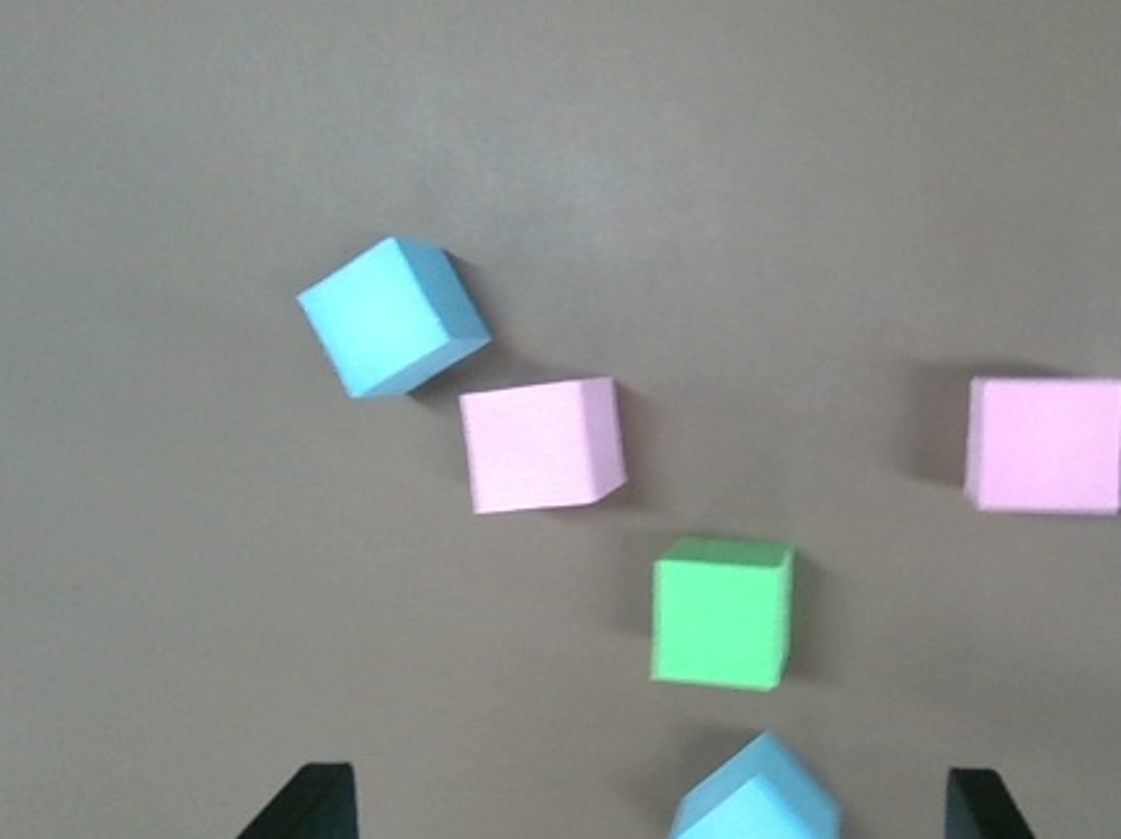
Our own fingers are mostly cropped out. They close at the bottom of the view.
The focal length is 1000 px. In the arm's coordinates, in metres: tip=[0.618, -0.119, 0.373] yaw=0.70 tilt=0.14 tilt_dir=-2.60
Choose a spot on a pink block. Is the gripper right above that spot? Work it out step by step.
Pink block: at (546, 450)
Where the gripper would land: (794, 515)
Gap right in the image ≈ -0.117 m
Gap up in the image ≈ 0.041 m
Image right, in the arm's axes = (cos(yaw), sin(yaw)) = (cos(0.70), sin(0.70)) = (0.765, 0.644)
Image up, in the arm's axes = (-sin(yaw), cos(yaw)) = (-0.644, 0.765)
Move = gap right × image right + gap up × image up = -0.117 × (0.765, 0.644) + 0.041 × (-0.644, 0.765) = (-0.116, -0.044) m
New position = tip + move = (0.618, -0.119) + (-0.116, -0.044) = (0.502, -0.163) m
Length of the move = √((-0.116)² + (-0.044)²) = 0.124 m
Lined up (within 0.02 m)? 0.124 ≥ 0.02, so no
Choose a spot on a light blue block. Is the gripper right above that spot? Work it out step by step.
Light blue block: at (391, 318)
Where the gripper would land: (794, 515)
Gap right in the image ≈ -0.195 m
Gap up in the image ≈ 0.108 m
Image right, in the arm's axes = (cos(yaw), sin(yaw)) = (cos(0.70), sin(0.70)) = (0.765, 0.644)
Image up, in the arm's axes = (-sin(yaw), cos(yaw)) = (-0.644, 0.765)
Move = gap right × image right + gap up × image up = -0.195 × (0.765, 0.644) + 0.108 × (-0.644, 0.765) = (-0.219, -0.043) m
New position = tip + move = (0.618, -0.119) + (-0.219, -0.043) = (0.399, -0.162) m
Length of the move = √((-0.219)² + (-0.043)²) = 0.223 m
Lined up (within 0.02 m)? 0.223 ≥ 0.02, so no
